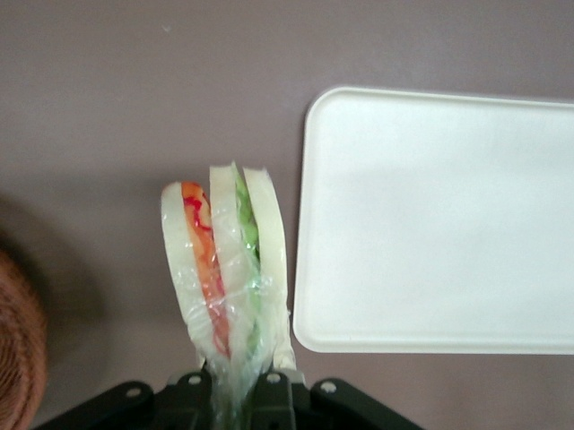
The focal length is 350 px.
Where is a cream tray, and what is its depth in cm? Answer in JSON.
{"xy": [430, 225], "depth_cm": 35.1}
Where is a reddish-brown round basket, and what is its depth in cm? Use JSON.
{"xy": [18, 359], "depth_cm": 29.6}
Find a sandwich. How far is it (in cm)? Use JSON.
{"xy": [225, 269], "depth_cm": 12.5}
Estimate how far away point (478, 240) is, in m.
0.358
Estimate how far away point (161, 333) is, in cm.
36.5
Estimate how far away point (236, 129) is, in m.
0.318
